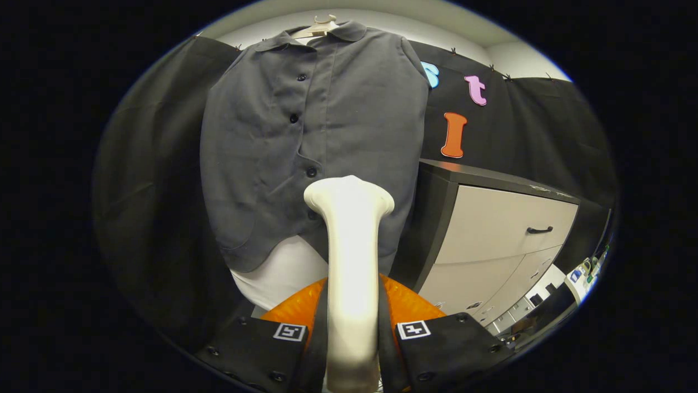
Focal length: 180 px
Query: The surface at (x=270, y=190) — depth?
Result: 301 millimetres
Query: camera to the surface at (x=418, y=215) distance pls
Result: 334 millimetres
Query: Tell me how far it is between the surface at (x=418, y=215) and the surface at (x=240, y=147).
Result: 372 millimetres
